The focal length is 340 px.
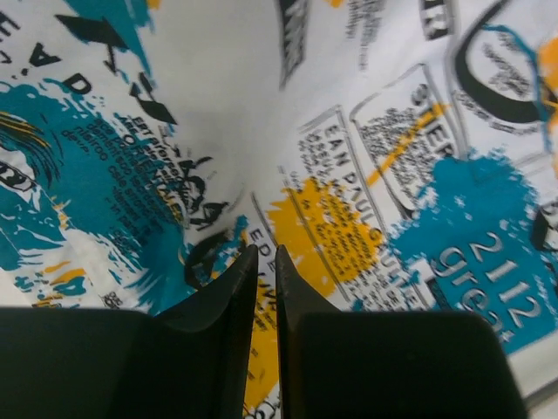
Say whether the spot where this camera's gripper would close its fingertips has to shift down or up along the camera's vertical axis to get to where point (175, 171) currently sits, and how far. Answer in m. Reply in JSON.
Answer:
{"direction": "up", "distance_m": 0.035}

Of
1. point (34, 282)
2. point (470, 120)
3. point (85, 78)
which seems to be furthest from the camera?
point (470, 120)

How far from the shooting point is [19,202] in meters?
0.136

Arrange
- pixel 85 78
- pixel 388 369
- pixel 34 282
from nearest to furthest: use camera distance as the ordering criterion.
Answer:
1. pixel 388 369
2. pixel 85 78
3. pixel 34 282

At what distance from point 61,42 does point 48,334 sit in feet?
0.404

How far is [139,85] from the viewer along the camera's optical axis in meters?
0.132

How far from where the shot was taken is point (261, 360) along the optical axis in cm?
18.9

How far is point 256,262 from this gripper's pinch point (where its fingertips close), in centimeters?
1.5

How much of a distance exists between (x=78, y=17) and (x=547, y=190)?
23.3cm

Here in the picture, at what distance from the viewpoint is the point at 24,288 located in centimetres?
14.9

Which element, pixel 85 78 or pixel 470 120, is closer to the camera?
pixel 85 78

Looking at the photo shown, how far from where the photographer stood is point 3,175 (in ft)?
0.428

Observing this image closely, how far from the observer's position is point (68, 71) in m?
0.122

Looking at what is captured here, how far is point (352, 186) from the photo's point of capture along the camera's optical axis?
0.176 m

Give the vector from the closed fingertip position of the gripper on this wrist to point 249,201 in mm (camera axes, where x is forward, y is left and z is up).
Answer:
(19, 8, 22)

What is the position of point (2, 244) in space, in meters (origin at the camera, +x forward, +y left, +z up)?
(0.140, 0.115, -0.013)

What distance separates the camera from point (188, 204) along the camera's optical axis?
15.6cm

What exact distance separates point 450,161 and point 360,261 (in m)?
0.069

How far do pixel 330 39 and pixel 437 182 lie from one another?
90mm

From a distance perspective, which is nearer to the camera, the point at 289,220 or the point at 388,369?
the point at 388,369

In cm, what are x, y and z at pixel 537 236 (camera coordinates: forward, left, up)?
(18.7, -14.3, -1.3)

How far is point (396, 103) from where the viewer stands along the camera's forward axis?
0.555 ft

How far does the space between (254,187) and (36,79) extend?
0.094m

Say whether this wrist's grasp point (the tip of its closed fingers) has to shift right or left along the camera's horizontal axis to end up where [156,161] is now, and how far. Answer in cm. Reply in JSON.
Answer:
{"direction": "left", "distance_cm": 4.5}

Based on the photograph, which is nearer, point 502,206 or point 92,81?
point 92,81

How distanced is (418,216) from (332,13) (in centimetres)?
10.7

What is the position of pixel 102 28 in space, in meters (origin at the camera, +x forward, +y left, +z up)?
(0.120, 0.063, 0.065)
